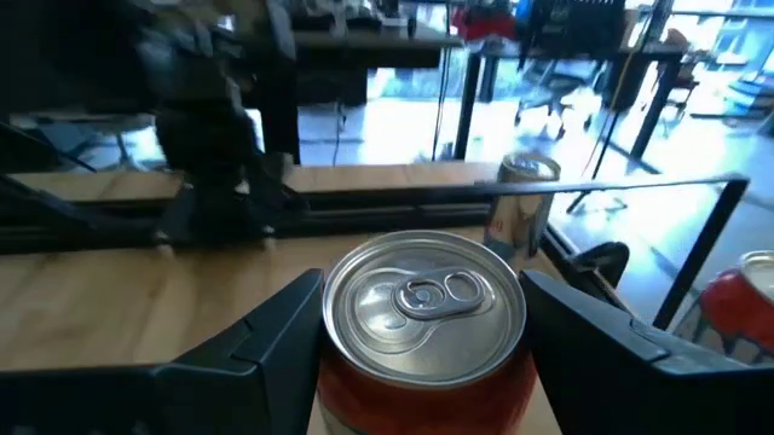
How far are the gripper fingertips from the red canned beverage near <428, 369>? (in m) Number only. 0.026
